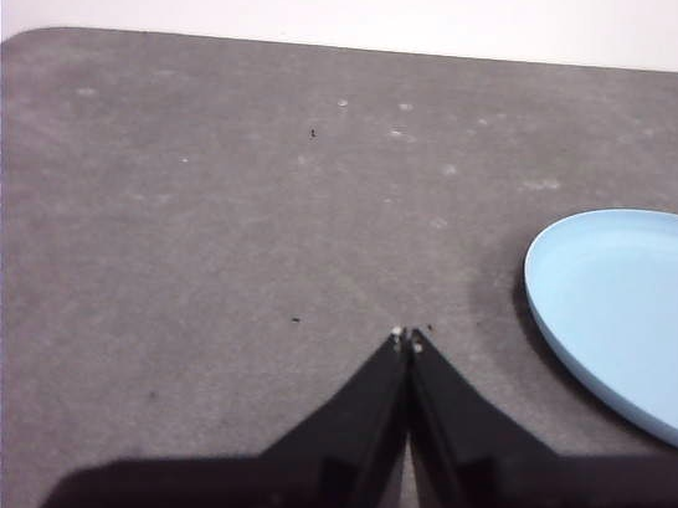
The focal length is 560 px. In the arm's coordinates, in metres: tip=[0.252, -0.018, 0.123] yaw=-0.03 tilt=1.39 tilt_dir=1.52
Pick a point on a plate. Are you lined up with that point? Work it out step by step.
Plate: pixel (666, 311)
Spot straight below the gripper: below the picture
Gap right in the picture ≈ 0.170 m
Gap up in the picture ≈ 0.170 m
Picture right, in the arm's axes = (cos(yaw), sin(yaw)) = (cos(-0.03), sin(-0.03)) = (1.000, -0.030)
Picture up, in the arm's axes = (-sin(yaw), cos(yaw)) = (0.030, 1.000)
Move = gap right * picture right + gap up * picture up = 0.170 * (1.000, -0.030) + 0.170 * (0.030, 1.000) = (0.175, 0.165) m
Target = tip + move = (0.252, -0.018) + (0.175, 0.165) = (0.427, 0.147) m
Length of the move = sqrt(0.175^2 + 0.165^2) = 0.241 m
Lined up (within 0.02 m)? 0.241 >= 0.02, so no
